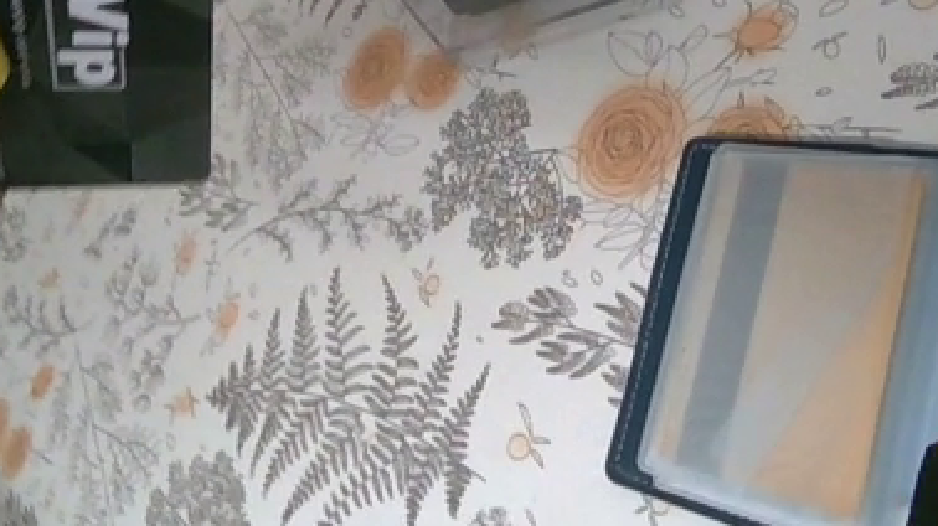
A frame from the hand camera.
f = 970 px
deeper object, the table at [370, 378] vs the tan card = The table
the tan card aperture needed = 6 centimeters
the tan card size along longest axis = 9 centimeters
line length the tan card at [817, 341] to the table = 17 centimeters
